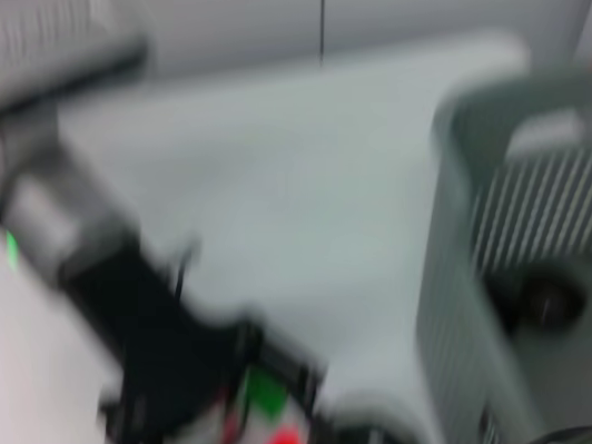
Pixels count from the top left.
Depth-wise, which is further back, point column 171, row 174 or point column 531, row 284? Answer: point column 171, row 174
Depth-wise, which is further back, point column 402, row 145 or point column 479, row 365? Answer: point column 402, row 145
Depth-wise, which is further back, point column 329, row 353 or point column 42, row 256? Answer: point column 329, row 353
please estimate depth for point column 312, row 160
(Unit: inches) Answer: 23.7
